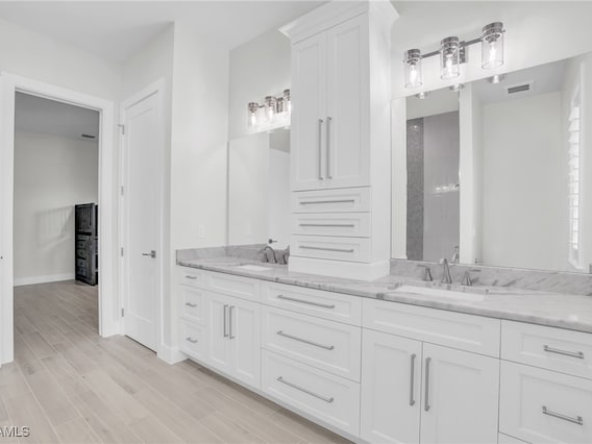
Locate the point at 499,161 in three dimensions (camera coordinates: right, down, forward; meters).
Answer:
(1.12, -0.34, 1.83)

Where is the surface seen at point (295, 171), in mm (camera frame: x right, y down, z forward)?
(-4, -354, 2301)

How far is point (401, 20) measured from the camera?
215cm

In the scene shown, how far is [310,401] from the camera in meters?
1.87

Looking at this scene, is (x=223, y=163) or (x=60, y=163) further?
(x=60, y=163)

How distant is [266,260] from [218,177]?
0.94 meters

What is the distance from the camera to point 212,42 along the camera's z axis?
10.0ft

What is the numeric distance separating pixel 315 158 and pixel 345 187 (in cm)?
30

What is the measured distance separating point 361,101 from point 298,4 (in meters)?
1.16

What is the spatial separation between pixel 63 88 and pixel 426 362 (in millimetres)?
3668

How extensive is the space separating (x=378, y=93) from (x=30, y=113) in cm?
542

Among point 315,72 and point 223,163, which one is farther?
point 223,163

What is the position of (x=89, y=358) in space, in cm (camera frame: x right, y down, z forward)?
(-179, 117, 281)

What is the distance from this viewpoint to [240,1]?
2509 mm

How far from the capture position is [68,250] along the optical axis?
643cm

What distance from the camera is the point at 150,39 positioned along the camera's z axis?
3.02 meters

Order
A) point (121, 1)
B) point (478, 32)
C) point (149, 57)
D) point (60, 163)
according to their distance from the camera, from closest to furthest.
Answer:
point (478, 32), point (121, 1), point (149, 57), point (60, 163)

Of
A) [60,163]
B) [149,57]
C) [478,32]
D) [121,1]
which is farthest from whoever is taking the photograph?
[60,163]

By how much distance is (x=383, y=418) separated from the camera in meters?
1.60

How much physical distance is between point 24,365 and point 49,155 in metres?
4.90

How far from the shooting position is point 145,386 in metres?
2.37

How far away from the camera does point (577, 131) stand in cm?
163

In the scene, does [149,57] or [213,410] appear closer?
[213,410]
